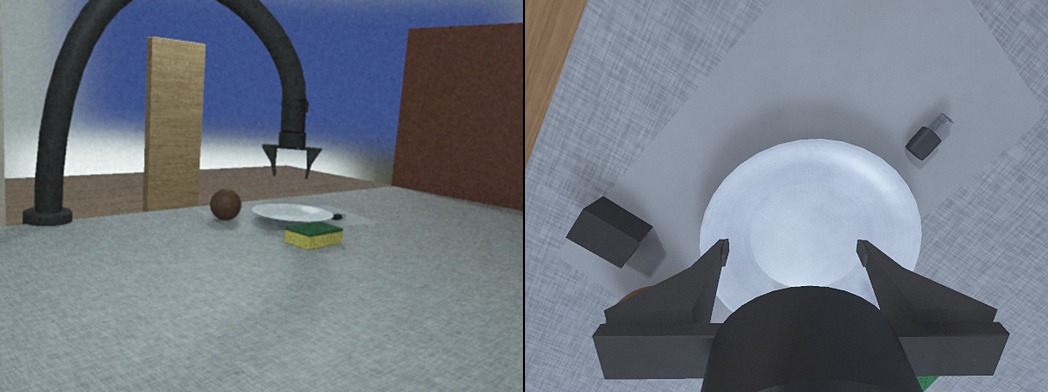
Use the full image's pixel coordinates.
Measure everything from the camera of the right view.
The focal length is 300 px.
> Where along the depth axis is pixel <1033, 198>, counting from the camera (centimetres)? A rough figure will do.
Approx. 26cm.
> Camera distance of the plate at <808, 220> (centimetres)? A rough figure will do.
Approx. 25cm.
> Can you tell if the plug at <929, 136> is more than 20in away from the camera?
No.
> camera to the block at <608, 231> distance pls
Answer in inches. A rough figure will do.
Approx. 9in.
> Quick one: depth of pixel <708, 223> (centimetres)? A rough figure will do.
Approx. 23cm.
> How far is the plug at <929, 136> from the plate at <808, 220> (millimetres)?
Approx. 112mm.
